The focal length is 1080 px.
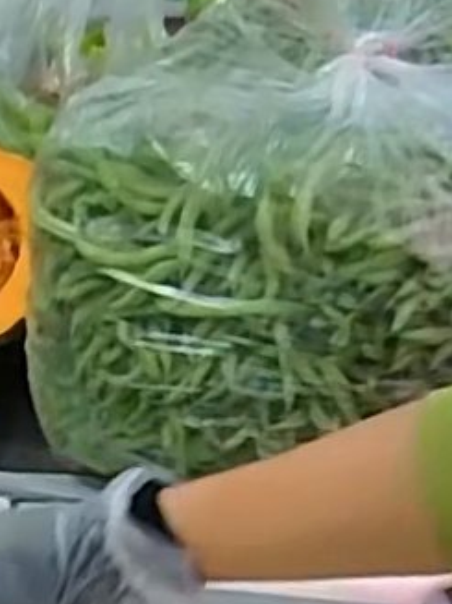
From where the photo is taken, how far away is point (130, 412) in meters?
0.70

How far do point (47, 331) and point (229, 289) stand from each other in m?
0.15

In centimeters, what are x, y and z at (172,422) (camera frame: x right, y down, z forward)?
(-3.4, 7.7, 68.8)

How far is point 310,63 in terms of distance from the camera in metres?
0.80

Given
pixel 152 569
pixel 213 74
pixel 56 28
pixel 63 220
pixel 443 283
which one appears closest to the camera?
pixel 152 569

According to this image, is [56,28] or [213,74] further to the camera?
[56,28]

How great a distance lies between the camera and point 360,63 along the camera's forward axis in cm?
76.0

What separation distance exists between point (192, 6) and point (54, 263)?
730 millimetres

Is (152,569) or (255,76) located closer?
(152,569)

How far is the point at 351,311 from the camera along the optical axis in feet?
2.12

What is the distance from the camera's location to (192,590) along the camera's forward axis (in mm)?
422

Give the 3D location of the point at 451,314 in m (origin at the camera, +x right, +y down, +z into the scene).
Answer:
(0.136, 0.008, 0.645)

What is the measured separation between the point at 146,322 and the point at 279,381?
0.313ft

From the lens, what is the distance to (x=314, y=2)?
2.872 ft

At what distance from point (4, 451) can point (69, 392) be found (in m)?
0.12

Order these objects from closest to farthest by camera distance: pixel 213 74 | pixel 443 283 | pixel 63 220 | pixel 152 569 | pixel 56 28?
pixel 152 569
pixel 443 283
pixel 63 220
pixel 213 74
pixel 56 28

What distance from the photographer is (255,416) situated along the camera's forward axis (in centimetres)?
67.3

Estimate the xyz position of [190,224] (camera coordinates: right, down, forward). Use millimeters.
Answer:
(-22, -48, 675)

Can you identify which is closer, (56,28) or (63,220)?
(63,220)

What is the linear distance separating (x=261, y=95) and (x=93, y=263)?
0.562 feet

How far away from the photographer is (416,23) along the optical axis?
0.80 metres

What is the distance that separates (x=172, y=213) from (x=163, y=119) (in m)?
0.06

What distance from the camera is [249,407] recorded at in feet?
2.21
